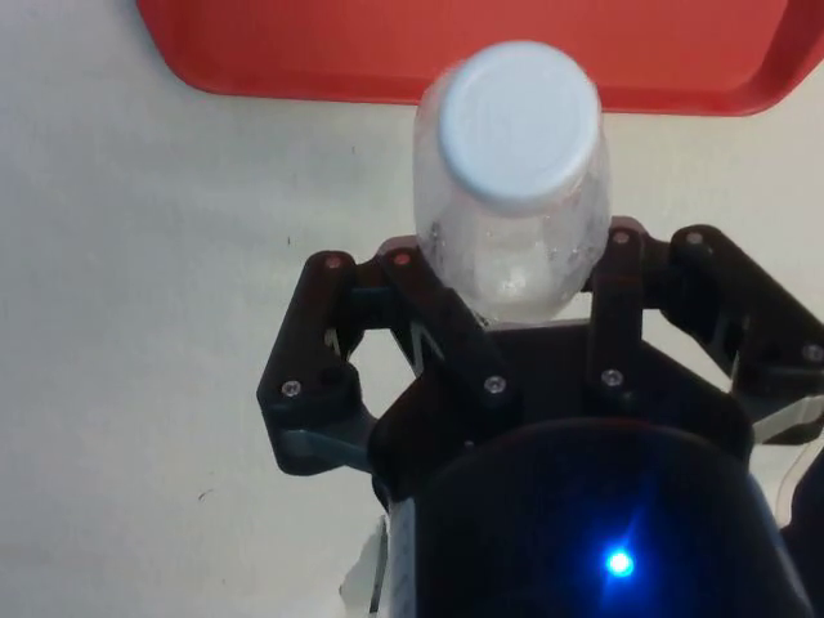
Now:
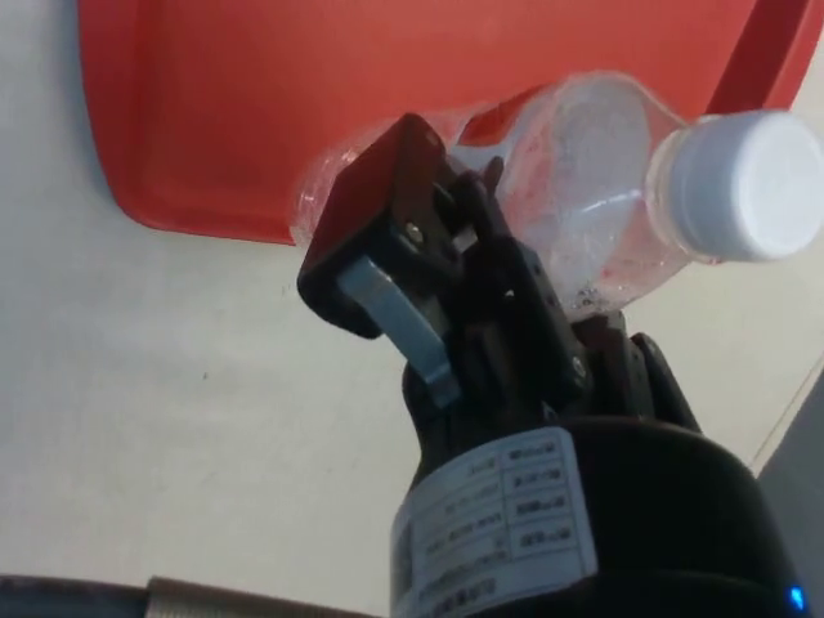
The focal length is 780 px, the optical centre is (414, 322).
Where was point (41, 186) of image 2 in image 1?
[104, 59]
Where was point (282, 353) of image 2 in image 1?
[361, 214]
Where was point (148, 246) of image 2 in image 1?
[214, 113]
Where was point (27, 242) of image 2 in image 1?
[102, 117]
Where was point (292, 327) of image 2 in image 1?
[368, 188]
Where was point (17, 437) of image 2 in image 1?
[128, 301]
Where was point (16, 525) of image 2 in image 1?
[142, 380]
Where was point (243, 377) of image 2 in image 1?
[326, 240]
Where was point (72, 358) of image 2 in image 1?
[163, 227]
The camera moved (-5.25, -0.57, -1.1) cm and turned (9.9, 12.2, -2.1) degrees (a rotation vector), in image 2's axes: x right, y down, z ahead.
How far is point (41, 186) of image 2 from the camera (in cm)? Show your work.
Match in image 1: (104, 59)
Lens distortion: small
Corrected for the turn = (104, 59) rotated by (-9.9, -12.2, 2.1) degrees = (-81, 167)
Disparity in x = -81 - 41 = -122 px
Pixels from centre = -81 - 414 = -495 px
Depth = (focal length * move right - pixels from centre * move ahead) / disparity = (780 * (-5.25) - (-495) * (-1.1)) / (-122) = (-4095 - 544.5) / (-122) = -4639.5 / (-122) = 38.0 cm
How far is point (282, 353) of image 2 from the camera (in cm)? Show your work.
Match in image 1: (361, 214)
Lens distortion: small
Corrected for the turn = (361, 214) rotated by (-9.9, -12.2, 2.1) degrees = (192, 343)
Disparity in x = 192 - 282 = -90 px
Pixels from centre = 192 - 414 = -222 px
Depth = (focal length * move right - pixels from centre * move ahead) / disparity = (780 * (-5.25) - (-222) * (-1.1)) / (-90) = (-4095 - 244.2) / (-90) = -4339.2 / (-90) = 48.2 cm
